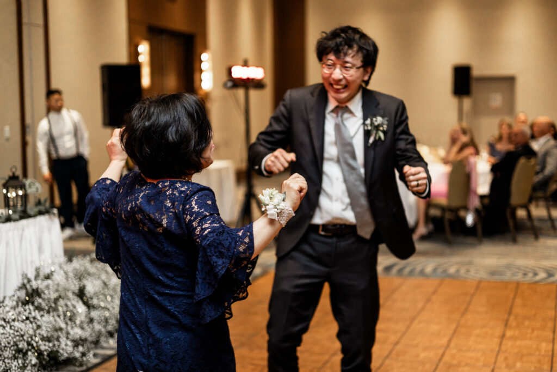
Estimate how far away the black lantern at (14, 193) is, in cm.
362.5
